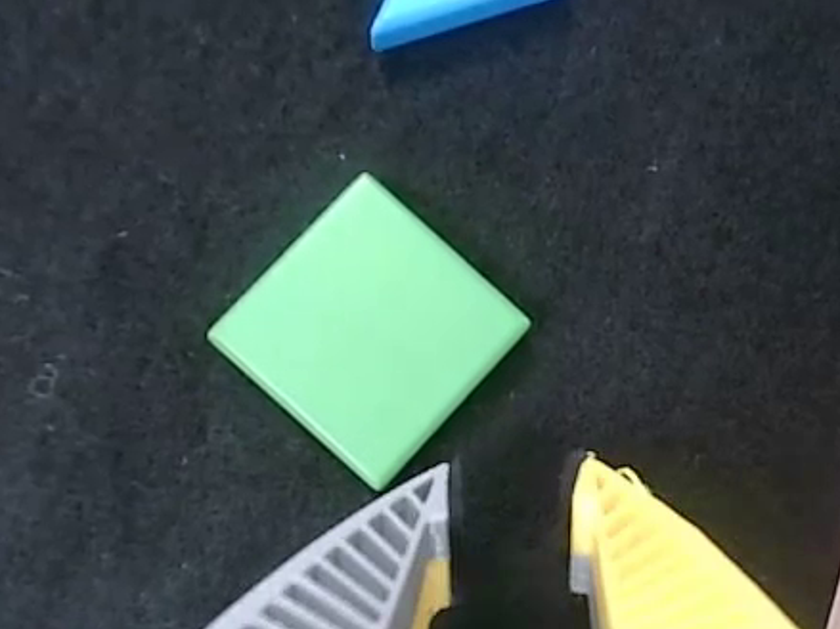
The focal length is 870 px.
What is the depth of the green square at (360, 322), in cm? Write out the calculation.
Actual size ≈ 3.4 cm
Edge pixels: (284, 253), (454, 407)
Size in the image = sqrt((454 - 284)^2 + (407 - 253)^2) = 229 px
Distance from the camera = focal length * actual size / size in the image = 870 * 3.4 / 229 = 12.9 cm
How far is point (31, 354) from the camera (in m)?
0.13
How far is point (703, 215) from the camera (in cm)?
14.8
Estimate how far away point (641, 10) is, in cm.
14.9
